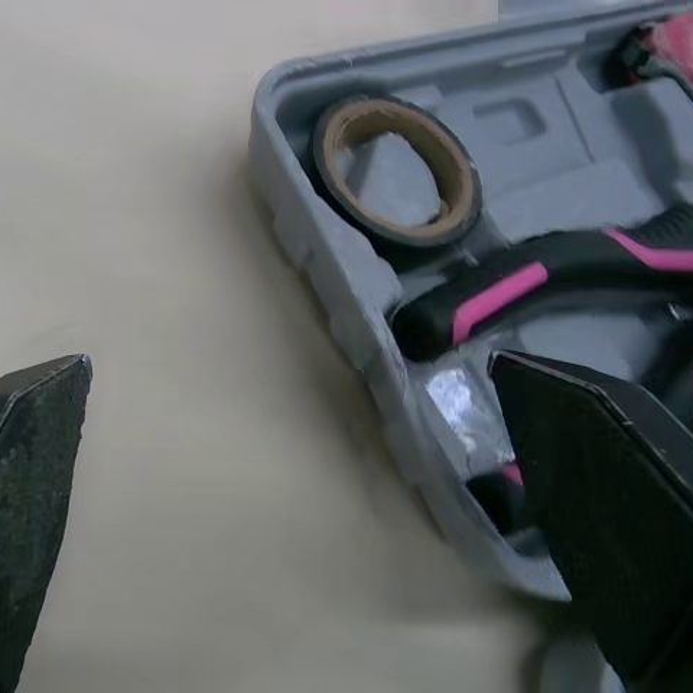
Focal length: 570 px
**If you cut the picture in two and binned the half with the grey tool case seen at (571, 150), which half, right or left, did you bin?**
right

**To centre the grey tool case seen at (571, 150) in the photo, should the camera be panned right or left?**
right

